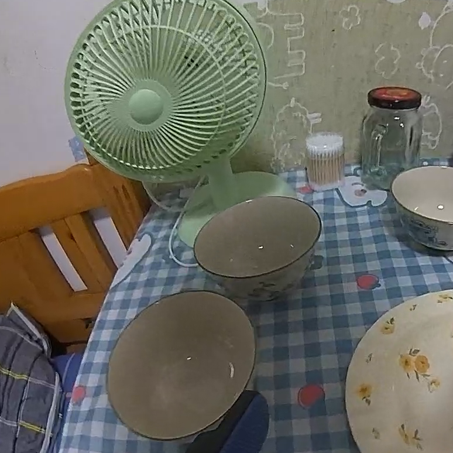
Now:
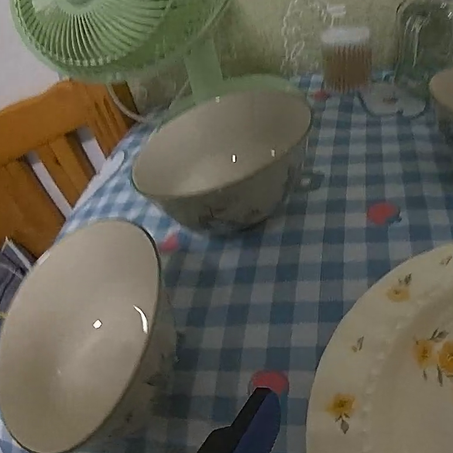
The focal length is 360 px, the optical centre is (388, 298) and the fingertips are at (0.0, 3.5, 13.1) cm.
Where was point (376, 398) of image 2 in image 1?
[383, 387]
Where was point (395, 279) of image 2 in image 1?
[384, 321]
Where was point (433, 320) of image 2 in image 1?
[409, 343]
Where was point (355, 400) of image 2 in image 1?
[372, 387]
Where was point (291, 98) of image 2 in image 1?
[300, 205]
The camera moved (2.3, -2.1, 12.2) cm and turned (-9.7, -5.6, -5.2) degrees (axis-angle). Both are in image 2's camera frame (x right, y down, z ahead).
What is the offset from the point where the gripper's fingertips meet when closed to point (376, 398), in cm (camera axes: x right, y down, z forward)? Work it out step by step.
Match in image 1: (383, 387)
Lens distortion: small
With the camera's turn undone = (383, 387) rotated by (9.7, 5.6, 5.2) degrees = (413, 325)
Disparity in y = 325 − 398 = -73 px
Pixels from centre = 325 − 298 = 27 px
Depth = (focal length × move down − pixels from centre × move ahead) ÷ disparity = (360 × (-2.1) − 27 × 12.2) ÷ (-73) = (-756 − 329.4) ÷ (-73) = -1085.4 ÷ (-73) = 14.9 cm
Right of the camera ≈ -0.5 cm
Down from the camera ≈ 4.3 cm
From the fingertips = (right, down, depth) − fingertips = (-0.5, 4.3, 14.9) − (0.0, 3.5, 13.1) = (-0.5, 0.8, 1.8) cm
Between the fingers? maybe
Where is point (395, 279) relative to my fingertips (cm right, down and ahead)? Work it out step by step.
Match in image 1: (384, 321)
Lens distortion: small
With the camera's turn undone = (384, 321) rotated by (9.7, 5.6, 5.2) degrees = (420, 261)
Disparity in x = 420 − 395 = 25 px
Pixels from centre = 420 − 388 = 32 px
Depth = (focal length × move right − pixels from centre × move ahead) ÷ disparity = (360 × 2.3 − 32 × 12.2) ÷ 25 = (828 − 390.4) ÷ 25 = 437.6 ÷ 25 = 17.5 cm
Right of the camera = (x − centre x) × depth ÷ focal length = (395 − 388) × 17.5 ÷ 360 = 0.3 cm
Down from the camera = (y − centre y) × depth ÷ focal length = (279 − 298) × 17.5 ÷ 360 = -0.9 cm
From the fingertips = (right, down, depth) − fingertips = (0.3, -0.9, 17.5) − (0.0, 3.5, 13.1) = (0.3, -4.4, 4.4) cm
Between the fingers? no
